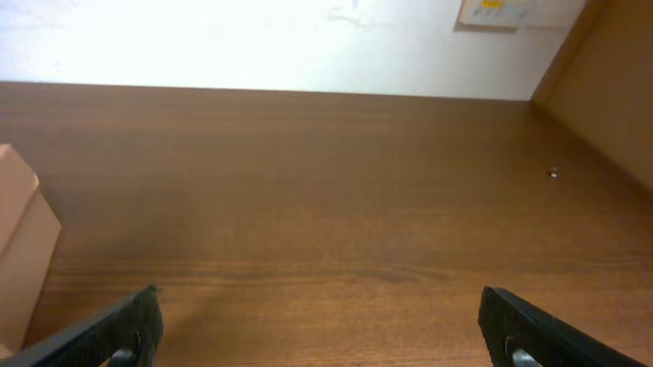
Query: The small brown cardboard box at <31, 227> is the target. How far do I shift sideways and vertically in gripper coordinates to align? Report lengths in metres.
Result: left 0.249 metres; down 0.079 metres
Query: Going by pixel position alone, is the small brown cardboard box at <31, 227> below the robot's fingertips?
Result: no
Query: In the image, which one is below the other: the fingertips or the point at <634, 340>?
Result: the point at <634, 340>
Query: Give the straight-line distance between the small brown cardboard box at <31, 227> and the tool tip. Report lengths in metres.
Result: 0.307 metres
